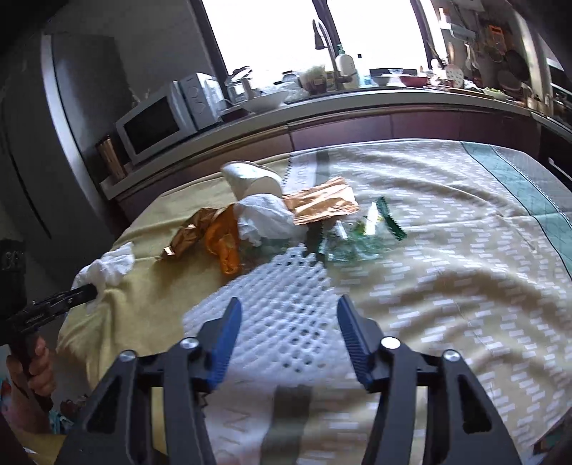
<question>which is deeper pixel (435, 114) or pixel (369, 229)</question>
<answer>pixel (435, 114)</answer>
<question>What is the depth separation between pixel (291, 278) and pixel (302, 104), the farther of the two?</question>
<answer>38.0cm</answer>
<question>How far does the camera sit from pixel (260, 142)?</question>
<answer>61.2cm</answer>
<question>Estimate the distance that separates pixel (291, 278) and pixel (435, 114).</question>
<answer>81.5cm</answer>
